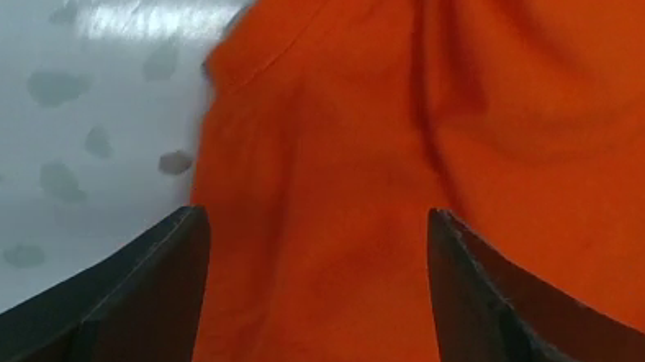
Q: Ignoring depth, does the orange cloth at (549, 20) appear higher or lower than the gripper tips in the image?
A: The orange cloth at (549, 20) is higher in the image.
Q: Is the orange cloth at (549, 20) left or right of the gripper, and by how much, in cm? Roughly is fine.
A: That's 8 centimetres right.
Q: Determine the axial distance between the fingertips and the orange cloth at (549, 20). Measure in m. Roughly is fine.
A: Estimated 0.09 metres.
